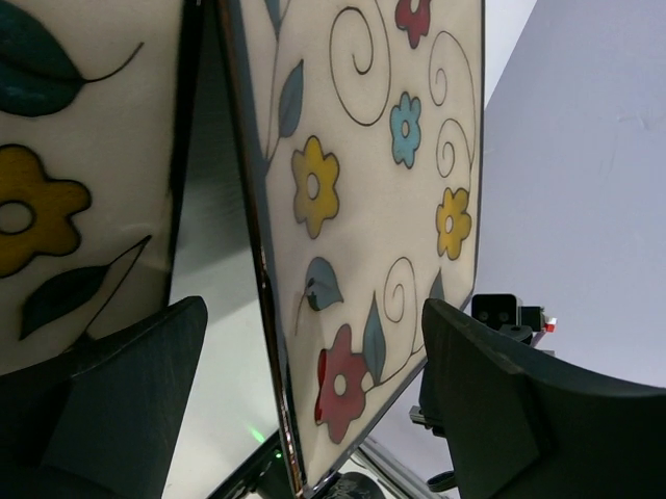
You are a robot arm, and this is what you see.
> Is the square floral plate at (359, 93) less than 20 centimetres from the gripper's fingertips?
yes
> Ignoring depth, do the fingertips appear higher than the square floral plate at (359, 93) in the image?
no
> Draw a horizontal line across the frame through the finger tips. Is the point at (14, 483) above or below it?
below
